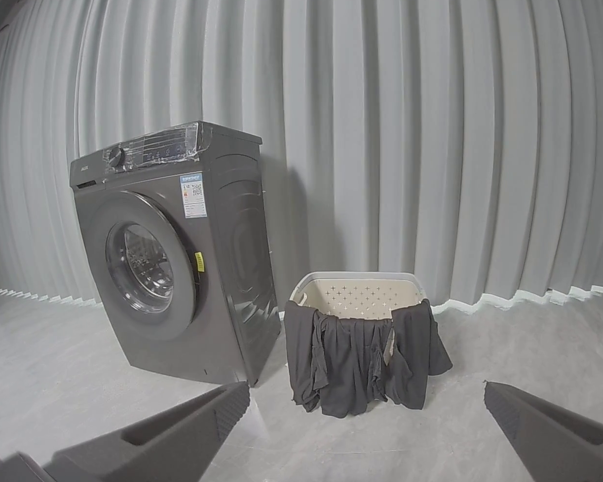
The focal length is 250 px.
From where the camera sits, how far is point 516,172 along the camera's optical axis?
0.92 metres

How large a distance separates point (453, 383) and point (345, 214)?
842 millimetres

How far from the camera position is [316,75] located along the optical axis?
100.4 centimetres

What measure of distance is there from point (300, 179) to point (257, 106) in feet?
1.22

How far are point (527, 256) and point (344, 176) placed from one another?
109.1 centimetres

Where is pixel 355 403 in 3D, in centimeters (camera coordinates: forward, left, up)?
(62.7, -13.6, -46.3)

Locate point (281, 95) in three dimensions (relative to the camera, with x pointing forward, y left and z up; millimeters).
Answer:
(1098, 113, 665)

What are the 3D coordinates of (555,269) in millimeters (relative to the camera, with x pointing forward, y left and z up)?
(977, -1424, -147)

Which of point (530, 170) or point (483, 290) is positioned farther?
point (483, 290)

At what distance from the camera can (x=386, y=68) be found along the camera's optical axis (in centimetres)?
95.1

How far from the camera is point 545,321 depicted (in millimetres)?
844

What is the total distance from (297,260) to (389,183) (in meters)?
0.58

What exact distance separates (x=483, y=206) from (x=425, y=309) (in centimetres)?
74.6

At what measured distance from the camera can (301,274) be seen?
1.28 m

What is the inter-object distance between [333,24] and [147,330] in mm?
1453

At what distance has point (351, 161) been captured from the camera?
107.5 centimetres

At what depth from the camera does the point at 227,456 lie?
1.888ft

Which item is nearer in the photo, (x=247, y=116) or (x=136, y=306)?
(x=136, y=306)

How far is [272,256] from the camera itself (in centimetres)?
121.2

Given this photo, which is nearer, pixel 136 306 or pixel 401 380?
pixel 401 380

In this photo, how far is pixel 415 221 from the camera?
110.0 centimetres
